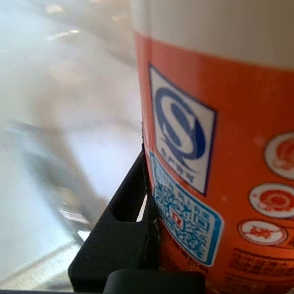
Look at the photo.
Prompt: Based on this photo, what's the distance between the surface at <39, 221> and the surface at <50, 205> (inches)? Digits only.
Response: 1.2

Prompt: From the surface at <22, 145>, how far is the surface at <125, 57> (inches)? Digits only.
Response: 6.9

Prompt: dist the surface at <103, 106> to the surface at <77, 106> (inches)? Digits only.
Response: 1.4

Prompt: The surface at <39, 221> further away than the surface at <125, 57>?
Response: Yes

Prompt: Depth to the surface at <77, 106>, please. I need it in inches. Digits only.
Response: 16.0

